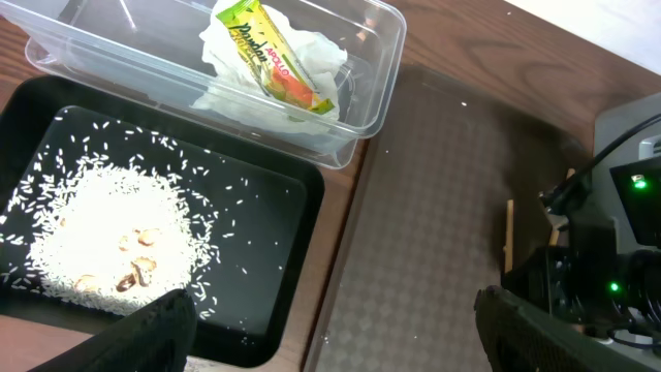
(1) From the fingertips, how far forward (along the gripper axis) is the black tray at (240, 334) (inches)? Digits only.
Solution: 5.9
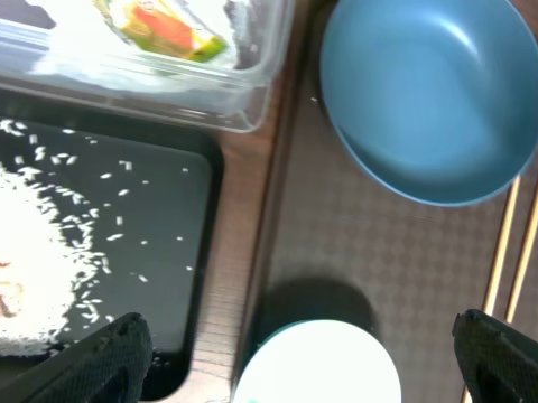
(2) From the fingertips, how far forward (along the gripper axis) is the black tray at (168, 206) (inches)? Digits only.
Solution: 7.2
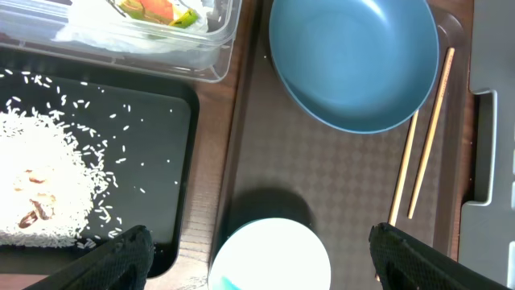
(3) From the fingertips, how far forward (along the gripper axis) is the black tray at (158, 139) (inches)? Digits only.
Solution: 7.2
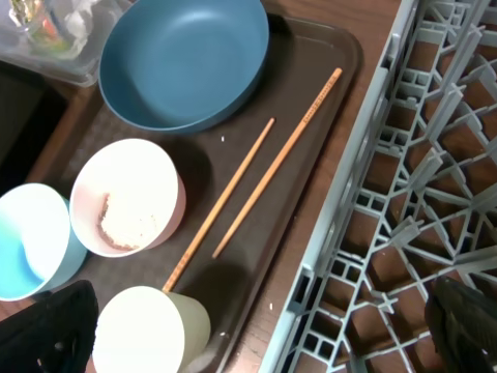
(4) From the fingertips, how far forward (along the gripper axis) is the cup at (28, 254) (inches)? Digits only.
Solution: 9.5
